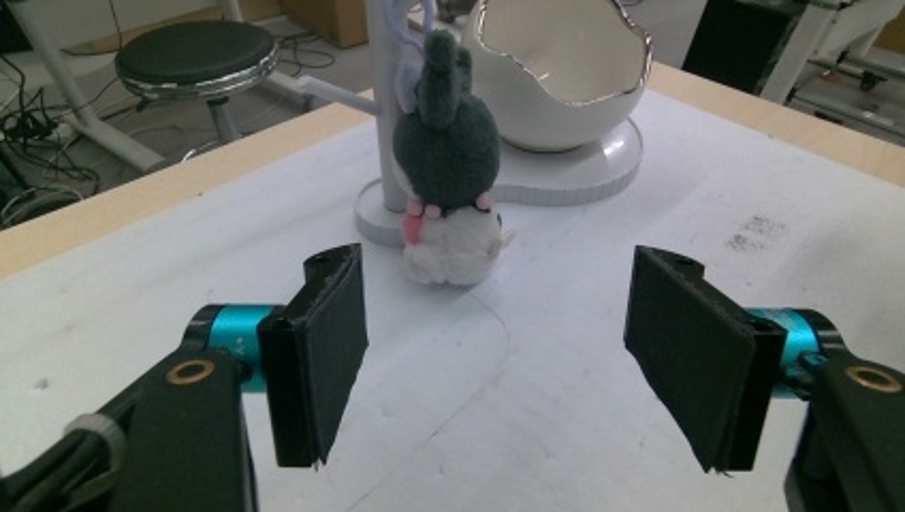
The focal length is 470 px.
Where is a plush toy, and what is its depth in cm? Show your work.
Position in the image: (445, 135)
Endpoints: (437, 32), (457, 283)
Size in the image = √((457 − 437)² + (283 − 32)²) = 252 px
True size ≈ 12.5 cm
Depth = focal length × true size / size in the image = 470 × 12.5 / 252 = 23.3 cm
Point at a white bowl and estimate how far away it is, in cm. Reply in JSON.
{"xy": [560, 50], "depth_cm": 37.4}
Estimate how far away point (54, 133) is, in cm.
148.2
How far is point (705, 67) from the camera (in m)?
1.80
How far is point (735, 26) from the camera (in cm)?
166.6
